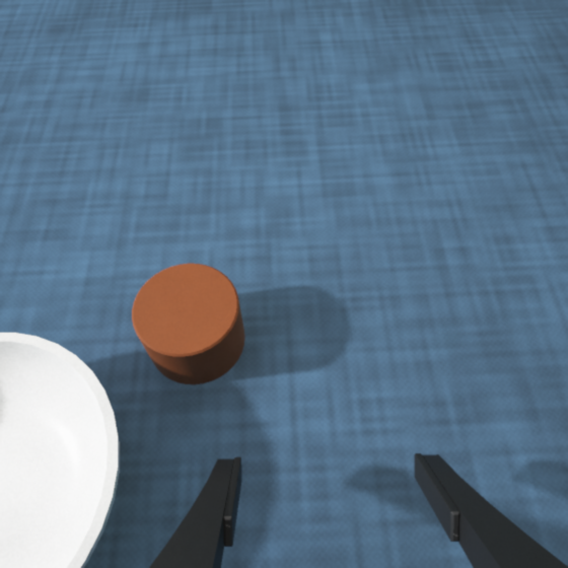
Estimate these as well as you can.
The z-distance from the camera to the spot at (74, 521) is 15.1 centimeters.
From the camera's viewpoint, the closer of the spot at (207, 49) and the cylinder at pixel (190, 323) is the cylinder at pixel (190, 323).
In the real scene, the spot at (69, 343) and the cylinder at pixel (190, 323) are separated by 5.6 centimeters, point to point.
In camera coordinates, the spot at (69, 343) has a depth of 18.9 centimeters.
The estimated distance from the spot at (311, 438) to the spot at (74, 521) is 7.6 centimeters.
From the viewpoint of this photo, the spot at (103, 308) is 19.7 centimeters away.
